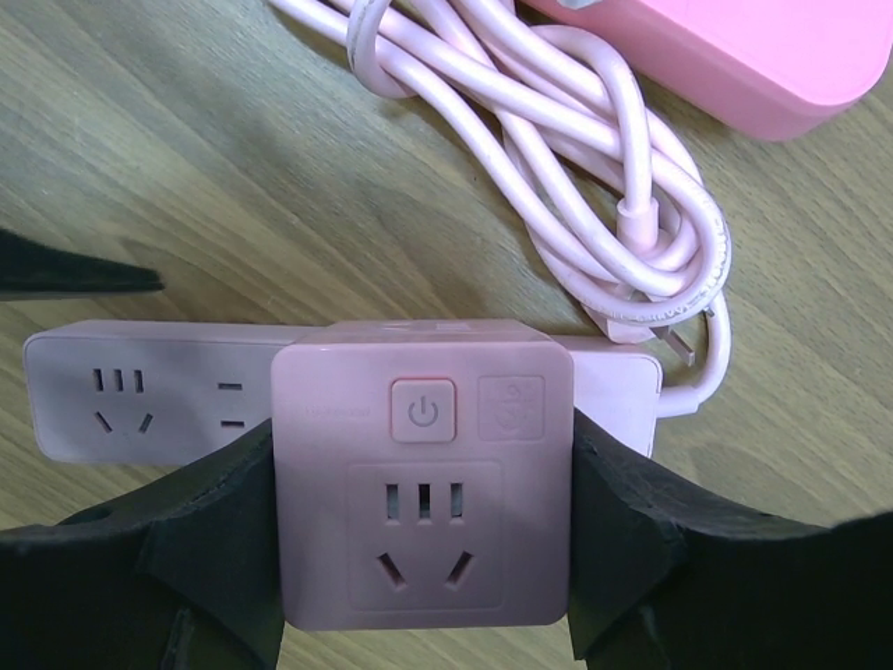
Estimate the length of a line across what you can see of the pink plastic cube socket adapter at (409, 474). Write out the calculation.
Physical size ≈ 5.7 cm
Opposite edges: (276, 477), (569, 471)
Size in the image = sqrt((569 - 276)^2 + (477 - 471)^2) = 293 px
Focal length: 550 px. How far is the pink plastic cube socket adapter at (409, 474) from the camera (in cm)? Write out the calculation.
Depth = focal length * physical size / size in the image = 550 * 5.7 / 293 = 10.7 cm
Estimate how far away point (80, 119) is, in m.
0.18
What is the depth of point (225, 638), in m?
0.09
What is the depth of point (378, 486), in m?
0.11
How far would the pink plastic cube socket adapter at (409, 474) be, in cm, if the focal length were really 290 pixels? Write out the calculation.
Depth = focal length * physical size / size in the image = 290 * 5.7 / 293 = 5.6 cm
